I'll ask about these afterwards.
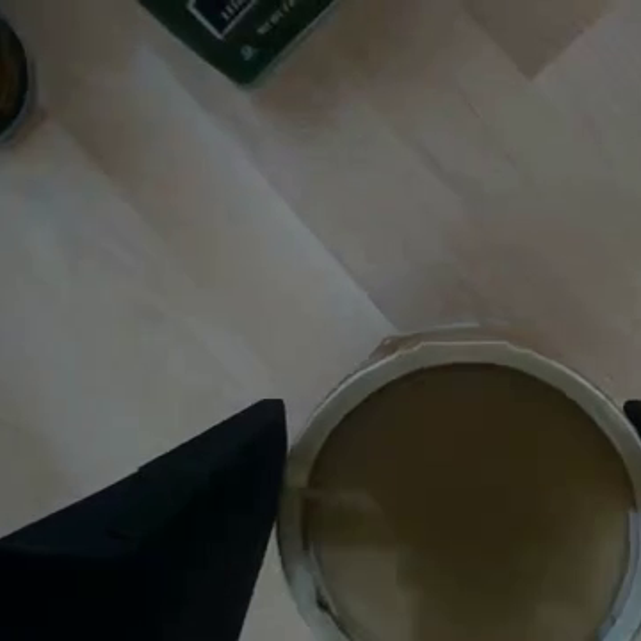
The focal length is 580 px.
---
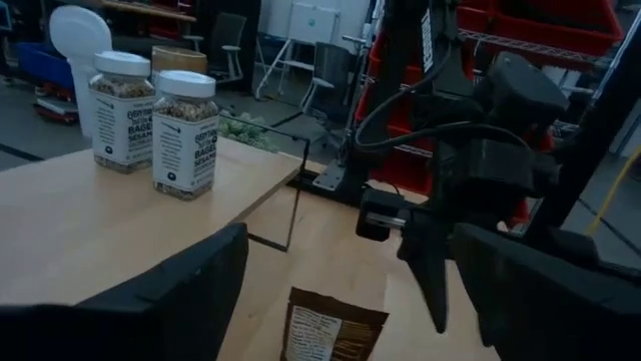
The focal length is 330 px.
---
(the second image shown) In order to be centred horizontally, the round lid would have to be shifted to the right.
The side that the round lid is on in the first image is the right.
